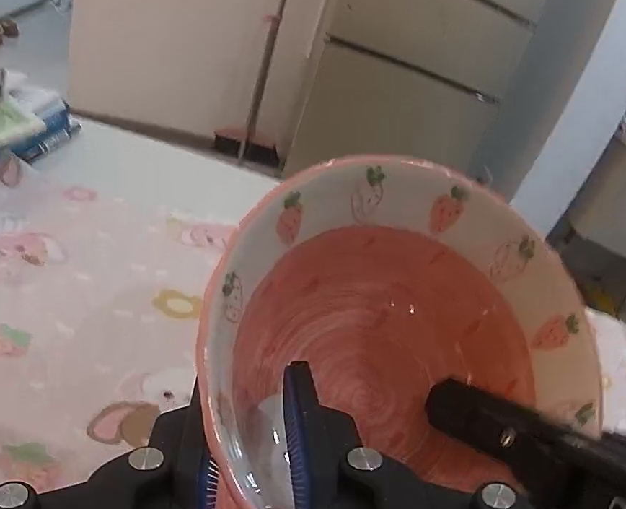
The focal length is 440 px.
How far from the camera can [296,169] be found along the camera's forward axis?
4.176ft

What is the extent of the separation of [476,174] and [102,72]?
1538 millimetres

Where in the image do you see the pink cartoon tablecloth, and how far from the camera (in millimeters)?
(21, 341), 211 millimeters

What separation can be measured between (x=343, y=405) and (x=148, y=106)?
1.722 m

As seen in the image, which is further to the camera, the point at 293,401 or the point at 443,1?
the point at 443,1

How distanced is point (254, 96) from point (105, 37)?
2.230 feet

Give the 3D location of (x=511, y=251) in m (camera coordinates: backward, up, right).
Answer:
(-0.140, 0.001, 0.068)

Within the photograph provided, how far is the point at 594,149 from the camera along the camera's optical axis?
1.250 m

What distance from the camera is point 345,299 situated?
150 millimetres

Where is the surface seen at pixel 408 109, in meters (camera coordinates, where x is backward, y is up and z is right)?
(-1.131, 0.386, 0.264)

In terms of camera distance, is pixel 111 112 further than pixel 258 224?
Yes

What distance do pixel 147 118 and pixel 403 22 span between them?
111.0 cm

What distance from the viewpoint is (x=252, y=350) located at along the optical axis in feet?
0.404

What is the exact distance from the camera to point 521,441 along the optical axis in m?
0.106

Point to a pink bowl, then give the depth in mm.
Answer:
[396, 298], 156 mm

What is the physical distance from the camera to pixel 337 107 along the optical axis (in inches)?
44.61

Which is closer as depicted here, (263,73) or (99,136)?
(99,136)

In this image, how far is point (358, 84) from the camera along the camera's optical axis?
1.087 metres

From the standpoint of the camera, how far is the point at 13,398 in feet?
0.611
